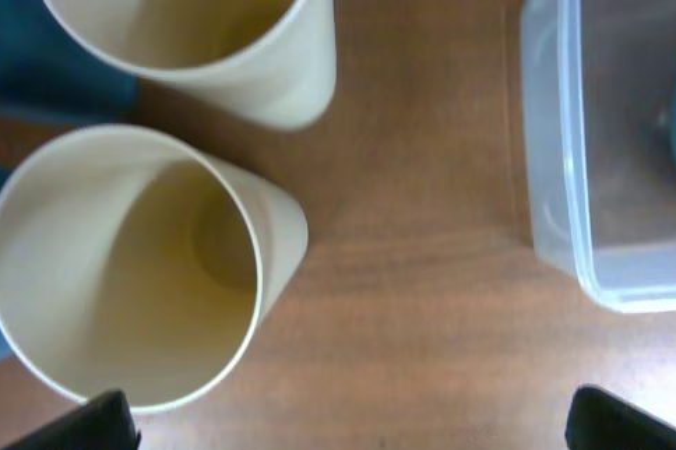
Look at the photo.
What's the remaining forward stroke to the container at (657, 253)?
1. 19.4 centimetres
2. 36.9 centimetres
1
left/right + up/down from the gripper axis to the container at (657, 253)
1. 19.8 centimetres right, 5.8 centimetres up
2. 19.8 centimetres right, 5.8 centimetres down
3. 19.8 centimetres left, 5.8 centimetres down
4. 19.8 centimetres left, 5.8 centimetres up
2
